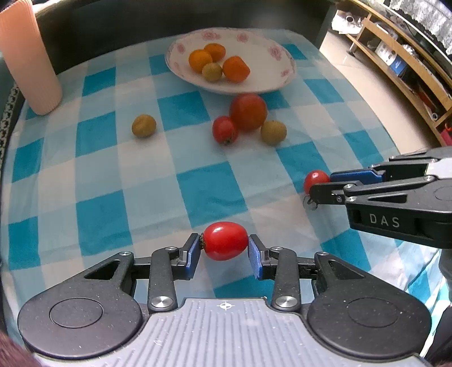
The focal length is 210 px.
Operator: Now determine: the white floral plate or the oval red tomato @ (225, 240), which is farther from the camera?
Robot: The white floral plate.
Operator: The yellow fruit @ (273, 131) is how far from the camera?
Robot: 21.6 centimetres.
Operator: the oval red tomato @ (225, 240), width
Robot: 3.1 centimetres.
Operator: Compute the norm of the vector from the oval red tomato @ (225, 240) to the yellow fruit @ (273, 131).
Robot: 13.4 centimetres.
